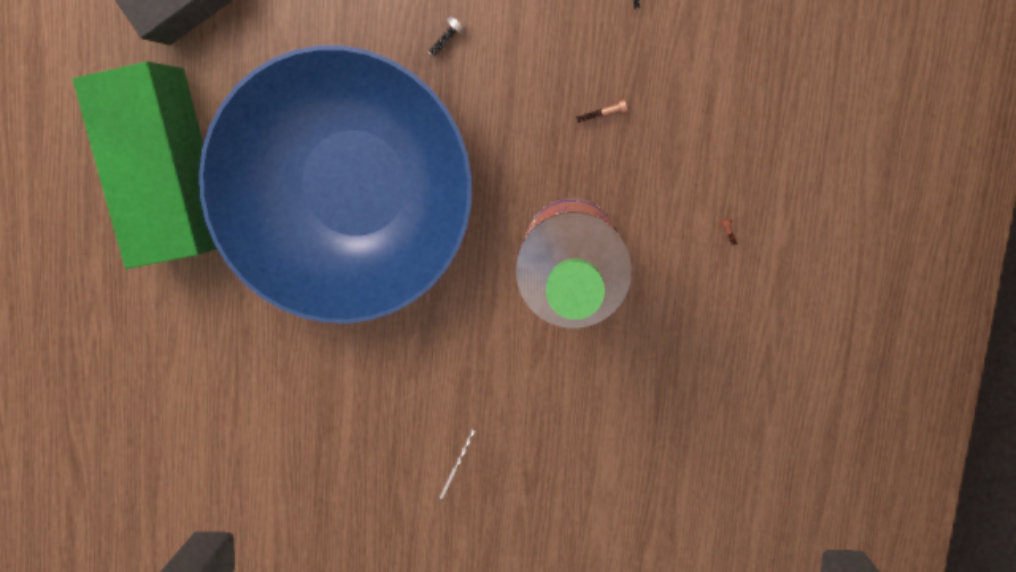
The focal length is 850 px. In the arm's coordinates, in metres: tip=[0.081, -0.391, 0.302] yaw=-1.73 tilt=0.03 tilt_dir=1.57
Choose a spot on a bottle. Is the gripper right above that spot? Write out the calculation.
Bottle: pixel (573, 275)
Spot straight below the gripper: (549, 281)
Gap right in the image ≈ 0.013 m
Gap up in the image ≈ 0.003 m
Image right, in the arm's axes = (cos(yaw), sin(yaw)) = (cos(-1.73), sin(-1.73)) = (-0.159, -0.987)
Image up, in the arm's axes = (-sin(yaw), cos(yaw)) = (0.987, -0.159)
Move = gap right · image right + gap up · image up = 0.013 · (-0.159, -0.987) + 0.003 · (0.987, -0.159) = (0.001, -0.013) m
Target = tip + move = (0.081, -0.391) + (0.001, -0.013) = (0.082, -0.404) m
Length of the move = √(0.001² + (-0.013)²) = 0.013 m
Lined up (within 0.02 m)? 0.013 < 0.02, so yes
